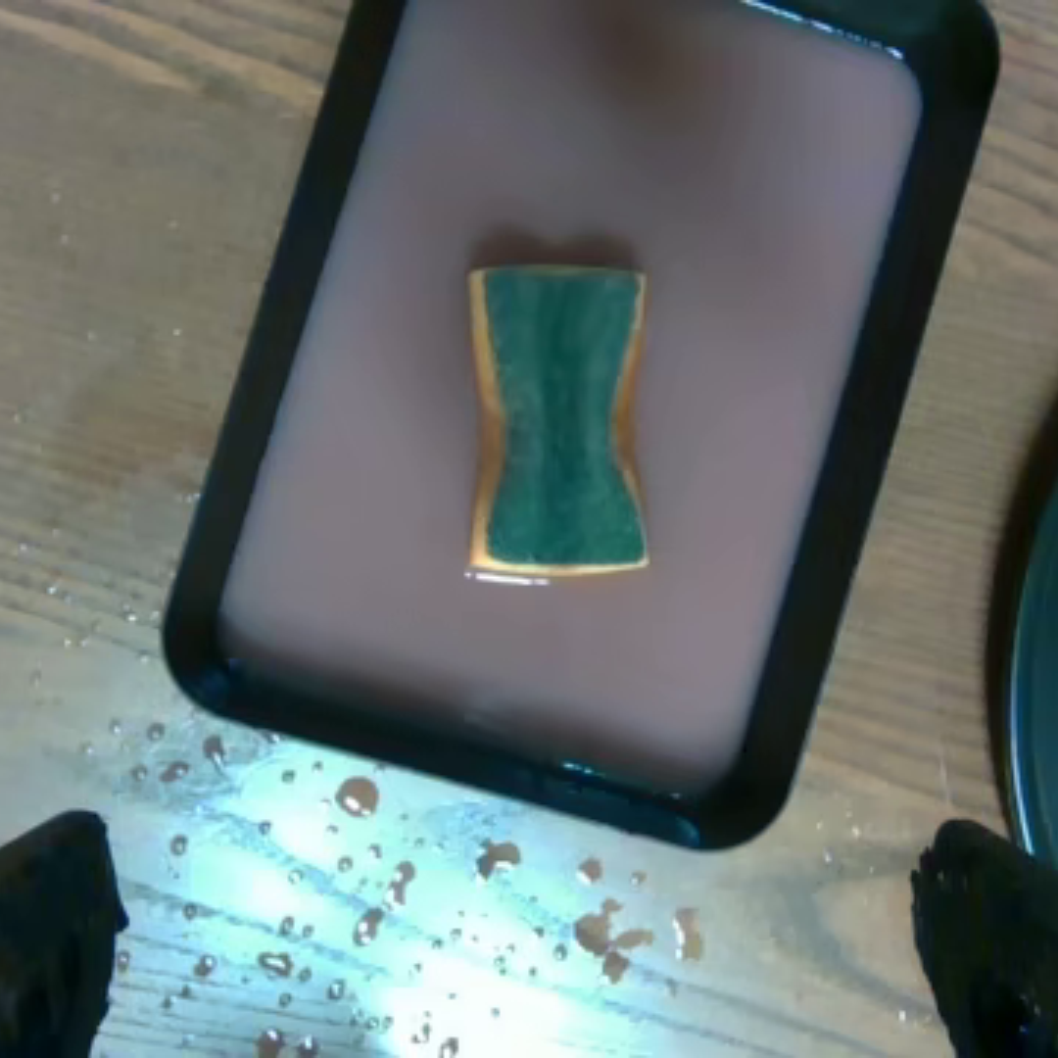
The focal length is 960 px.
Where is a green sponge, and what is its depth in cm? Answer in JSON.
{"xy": [553, 312], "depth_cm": 28.4}
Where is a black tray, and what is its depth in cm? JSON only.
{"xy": [612, 797], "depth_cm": 31.3}
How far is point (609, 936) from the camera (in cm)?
31.7
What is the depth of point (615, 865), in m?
0.32
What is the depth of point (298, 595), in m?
0.30
